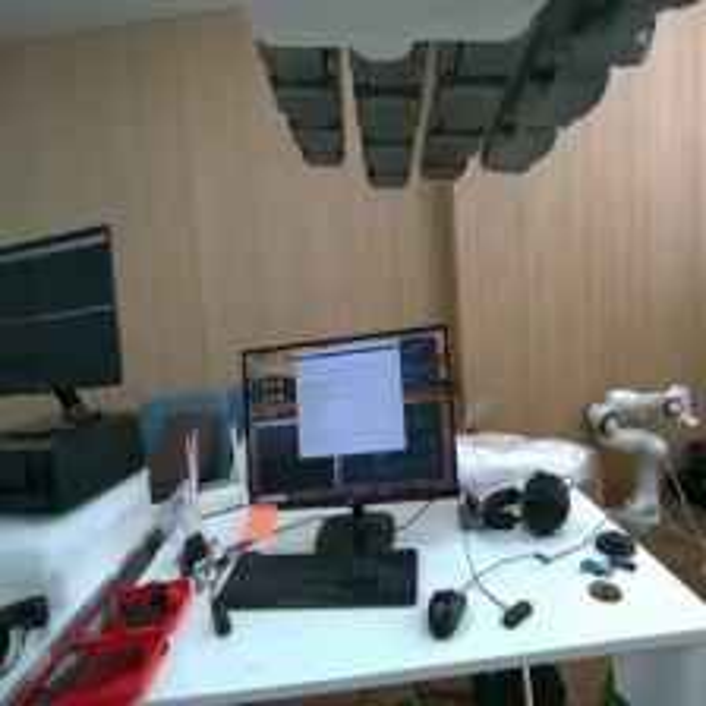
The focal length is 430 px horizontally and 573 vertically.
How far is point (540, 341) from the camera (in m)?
2.608
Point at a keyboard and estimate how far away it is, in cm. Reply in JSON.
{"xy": [319, 581], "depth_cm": 95.1}
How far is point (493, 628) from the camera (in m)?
0.789
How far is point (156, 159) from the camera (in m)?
2.759
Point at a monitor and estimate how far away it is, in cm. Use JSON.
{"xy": [351, 423], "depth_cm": 109.9}
